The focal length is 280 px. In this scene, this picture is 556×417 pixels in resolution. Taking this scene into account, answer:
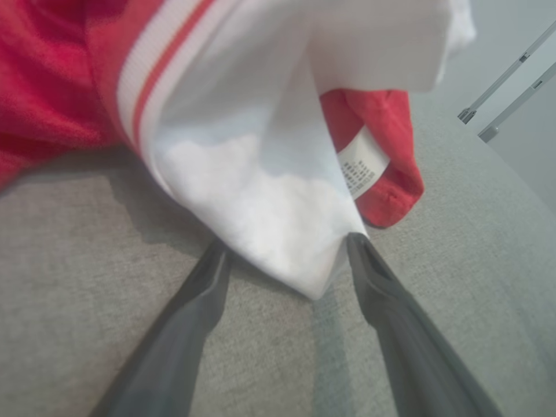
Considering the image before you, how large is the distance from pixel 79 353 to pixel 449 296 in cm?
16.3

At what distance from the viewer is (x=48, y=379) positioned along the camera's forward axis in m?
0.064

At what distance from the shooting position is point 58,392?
0.210ft

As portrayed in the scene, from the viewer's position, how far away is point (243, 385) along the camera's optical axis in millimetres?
84

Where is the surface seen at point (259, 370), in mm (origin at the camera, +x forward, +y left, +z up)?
(88, 6, -52)

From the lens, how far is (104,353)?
0.072 meters

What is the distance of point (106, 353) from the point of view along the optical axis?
72 mm

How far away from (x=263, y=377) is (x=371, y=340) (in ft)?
0.154

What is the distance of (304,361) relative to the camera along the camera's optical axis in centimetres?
9.6

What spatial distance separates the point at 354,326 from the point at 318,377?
2.6 cm

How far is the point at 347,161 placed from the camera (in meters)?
0.125

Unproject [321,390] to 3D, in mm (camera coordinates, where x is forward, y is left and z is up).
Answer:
(93, -15, -62)

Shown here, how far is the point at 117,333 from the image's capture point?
7.6cm

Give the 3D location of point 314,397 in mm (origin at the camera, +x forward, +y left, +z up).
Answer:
(91, -12, -63)

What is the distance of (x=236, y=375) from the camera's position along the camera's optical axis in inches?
3.34
